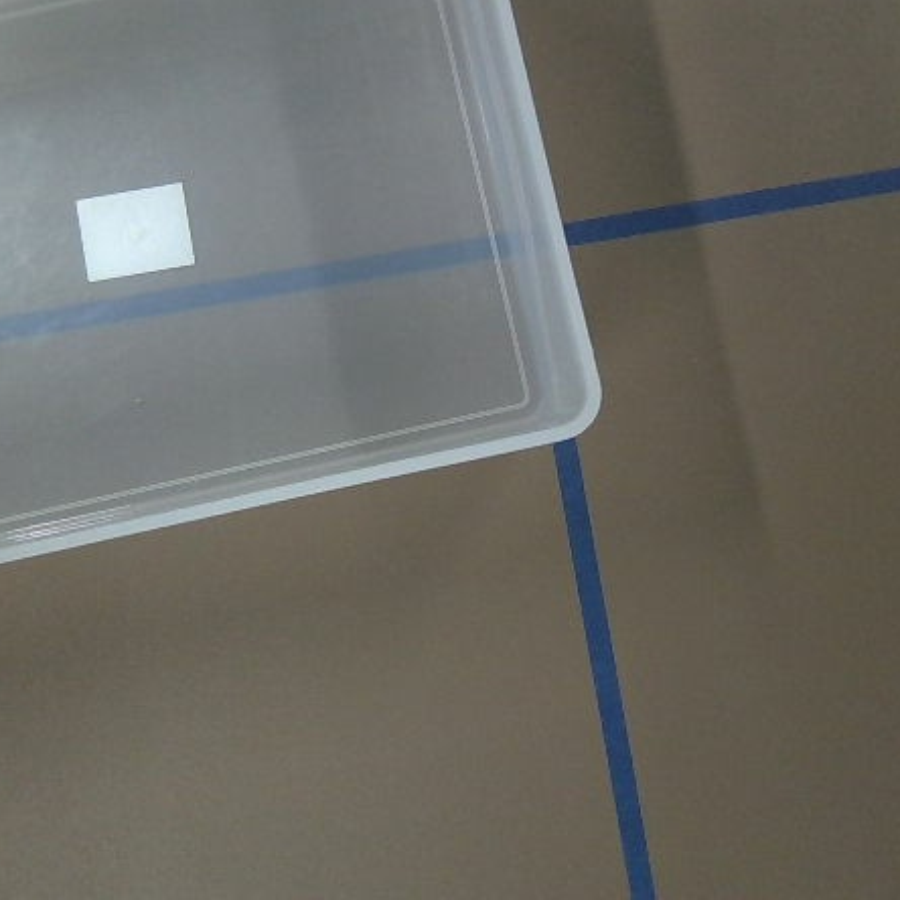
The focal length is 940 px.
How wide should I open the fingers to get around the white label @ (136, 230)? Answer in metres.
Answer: Roughly 0.04 m.
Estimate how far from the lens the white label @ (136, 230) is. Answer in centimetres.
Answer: The white label @ (136, 230) sits about 39 cm away.
